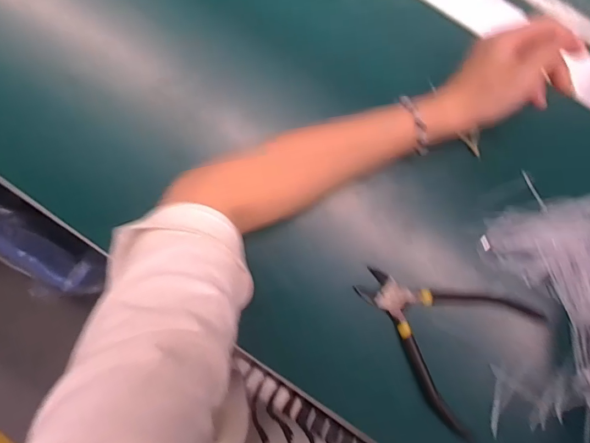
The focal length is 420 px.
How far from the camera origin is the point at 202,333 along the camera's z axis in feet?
0.711

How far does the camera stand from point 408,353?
35.6cm

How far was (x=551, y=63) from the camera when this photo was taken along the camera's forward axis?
1.053 feet

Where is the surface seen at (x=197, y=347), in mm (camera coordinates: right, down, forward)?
(-49, 62, 210)

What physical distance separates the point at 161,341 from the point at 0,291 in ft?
3.755

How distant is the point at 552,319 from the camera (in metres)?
0.367

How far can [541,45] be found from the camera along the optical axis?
0.310 meters

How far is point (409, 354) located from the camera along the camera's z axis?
0.355 meters

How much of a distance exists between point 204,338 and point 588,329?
334 millimetres

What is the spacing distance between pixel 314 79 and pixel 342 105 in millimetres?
61

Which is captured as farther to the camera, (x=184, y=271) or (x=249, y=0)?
(x=249, y=0)

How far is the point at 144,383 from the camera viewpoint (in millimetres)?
180

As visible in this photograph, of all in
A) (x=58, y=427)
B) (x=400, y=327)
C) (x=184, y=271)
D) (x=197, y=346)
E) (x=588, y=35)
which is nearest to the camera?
(x=58, y=427)

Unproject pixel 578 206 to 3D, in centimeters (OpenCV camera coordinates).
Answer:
(24.7, -1.3, 37.1)

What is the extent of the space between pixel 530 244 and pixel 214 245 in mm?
276

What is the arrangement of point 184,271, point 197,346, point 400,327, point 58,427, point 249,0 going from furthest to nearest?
point 249,0
point 400,327
point 184,271
point 197,346
point 58,427

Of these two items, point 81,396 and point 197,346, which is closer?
point 81,396

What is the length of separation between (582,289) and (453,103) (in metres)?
0.199

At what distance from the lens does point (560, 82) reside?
1.090 feet

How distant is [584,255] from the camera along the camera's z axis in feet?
1.208

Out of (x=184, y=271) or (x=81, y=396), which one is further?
(x=184, y=271)

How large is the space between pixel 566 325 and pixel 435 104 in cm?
22.2

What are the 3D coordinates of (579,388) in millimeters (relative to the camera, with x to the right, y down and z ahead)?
(239, 140, 363)
